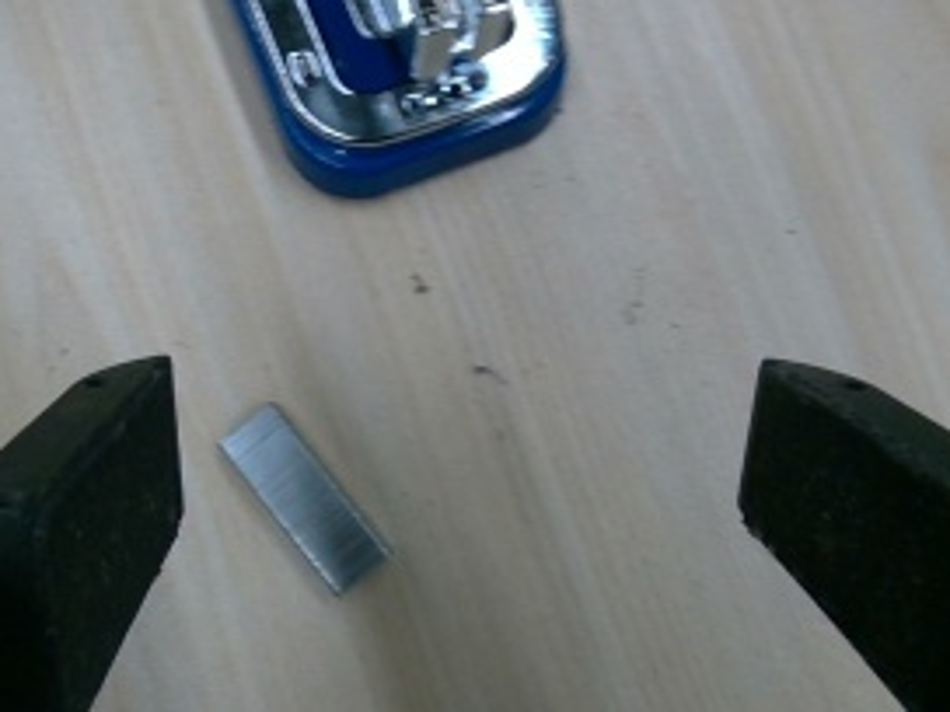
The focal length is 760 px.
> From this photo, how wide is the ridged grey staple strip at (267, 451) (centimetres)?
1.1 cm
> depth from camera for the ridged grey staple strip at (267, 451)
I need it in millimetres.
138 mm
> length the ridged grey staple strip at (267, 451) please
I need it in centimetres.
3.5 cm
